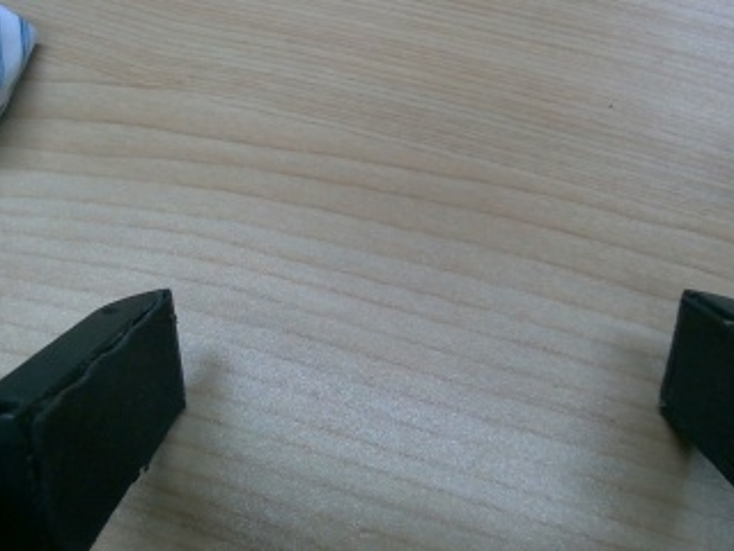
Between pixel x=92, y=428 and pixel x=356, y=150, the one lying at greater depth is pixel x=356, y=150.
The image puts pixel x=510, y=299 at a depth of 10.3 cm.
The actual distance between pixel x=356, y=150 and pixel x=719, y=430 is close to 9.1 cm.
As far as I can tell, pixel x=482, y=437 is 9.1 cm from the camera.
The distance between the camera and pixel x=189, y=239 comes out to 11.2 cm.
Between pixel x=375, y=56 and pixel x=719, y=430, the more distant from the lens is pixel x=375, y=56.
